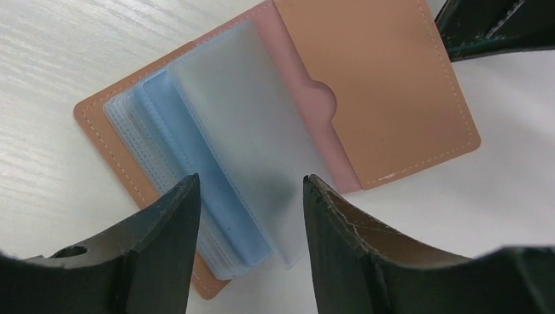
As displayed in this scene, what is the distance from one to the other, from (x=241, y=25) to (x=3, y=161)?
110mm

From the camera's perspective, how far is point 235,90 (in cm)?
15.3

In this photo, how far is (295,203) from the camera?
17.2 centimetres

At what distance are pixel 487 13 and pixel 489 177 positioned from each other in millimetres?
127

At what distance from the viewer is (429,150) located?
167mm

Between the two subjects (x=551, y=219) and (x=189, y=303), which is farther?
(x=551, y=219)

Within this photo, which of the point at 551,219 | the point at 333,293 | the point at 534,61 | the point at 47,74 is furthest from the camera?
the point at 551,219

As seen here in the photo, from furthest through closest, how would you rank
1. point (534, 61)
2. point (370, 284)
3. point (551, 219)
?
point (551, 219) > point (534, 61) > point (370, 284)

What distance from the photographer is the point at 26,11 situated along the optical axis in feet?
0.43

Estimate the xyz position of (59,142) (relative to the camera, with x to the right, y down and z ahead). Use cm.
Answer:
(-8.8, -0.6, 14.2)

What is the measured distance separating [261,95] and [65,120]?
8.1 cm

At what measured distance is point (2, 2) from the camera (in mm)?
128

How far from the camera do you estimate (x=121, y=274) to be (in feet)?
0.20

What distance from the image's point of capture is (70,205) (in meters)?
0.15

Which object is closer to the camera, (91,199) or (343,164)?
(91,199)

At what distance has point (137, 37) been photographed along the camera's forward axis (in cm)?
15.0

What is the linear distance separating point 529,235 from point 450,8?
0.20 metres

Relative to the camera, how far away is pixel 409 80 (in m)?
0.16

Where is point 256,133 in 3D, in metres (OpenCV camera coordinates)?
(-0.009, -0.010, 0.158)

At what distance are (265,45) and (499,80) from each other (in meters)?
0.17

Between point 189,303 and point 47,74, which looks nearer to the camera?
point 47,74

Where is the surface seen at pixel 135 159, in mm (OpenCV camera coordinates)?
(-60, 1, 153)
